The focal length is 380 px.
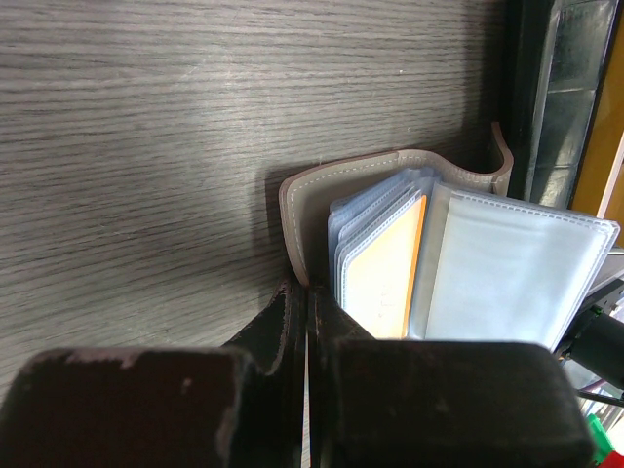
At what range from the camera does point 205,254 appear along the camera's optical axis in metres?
0.127

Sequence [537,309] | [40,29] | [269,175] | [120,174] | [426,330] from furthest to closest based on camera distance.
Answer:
[426,330] > [537,309] > [269,175] > [120,174] > [40,29]

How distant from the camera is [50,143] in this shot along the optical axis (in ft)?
0.294

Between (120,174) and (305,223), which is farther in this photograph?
(305,223)

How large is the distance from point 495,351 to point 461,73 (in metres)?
0.152

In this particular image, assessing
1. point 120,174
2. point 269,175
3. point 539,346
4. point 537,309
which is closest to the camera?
point 539,346

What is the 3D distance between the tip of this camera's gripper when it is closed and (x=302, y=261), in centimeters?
1.3

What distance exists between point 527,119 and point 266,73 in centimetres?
11.7

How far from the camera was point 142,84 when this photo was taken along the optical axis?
9.5cm

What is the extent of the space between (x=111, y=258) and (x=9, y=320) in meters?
0.029

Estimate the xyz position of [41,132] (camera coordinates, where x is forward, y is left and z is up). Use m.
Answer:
(0.088, 0.063, 0.024)

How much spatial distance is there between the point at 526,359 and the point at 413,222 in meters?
0.115

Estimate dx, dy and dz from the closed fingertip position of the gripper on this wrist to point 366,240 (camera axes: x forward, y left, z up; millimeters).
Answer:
(-27, -20, 17)

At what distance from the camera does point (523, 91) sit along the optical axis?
0.160 meters

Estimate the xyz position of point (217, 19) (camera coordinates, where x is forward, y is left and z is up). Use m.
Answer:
(0.098, 0.025, 0.056)

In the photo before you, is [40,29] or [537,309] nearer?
[40,29]

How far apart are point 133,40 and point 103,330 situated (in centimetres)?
8.4

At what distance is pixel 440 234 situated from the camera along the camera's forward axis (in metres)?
0.153

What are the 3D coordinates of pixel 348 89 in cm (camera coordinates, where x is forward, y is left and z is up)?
(13.0, -1.2, 5.0)

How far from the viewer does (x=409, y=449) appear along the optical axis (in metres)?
0.029

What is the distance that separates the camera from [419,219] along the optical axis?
14.9 centimetres

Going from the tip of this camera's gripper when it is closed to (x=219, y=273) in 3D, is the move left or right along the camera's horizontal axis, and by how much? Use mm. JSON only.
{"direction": "left", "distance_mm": 29}

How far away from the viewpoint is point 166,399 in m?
0.031

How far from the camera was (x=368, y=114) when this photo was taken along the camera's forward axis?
5.48 inches

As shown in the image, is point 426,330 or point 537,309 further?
point 426,330

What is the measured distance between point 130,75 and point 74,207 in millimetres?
37

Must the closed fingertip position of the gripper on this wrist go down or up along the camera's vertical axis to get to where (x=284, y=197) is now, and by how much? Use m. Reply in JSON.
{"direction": "up", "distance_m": 0.031}
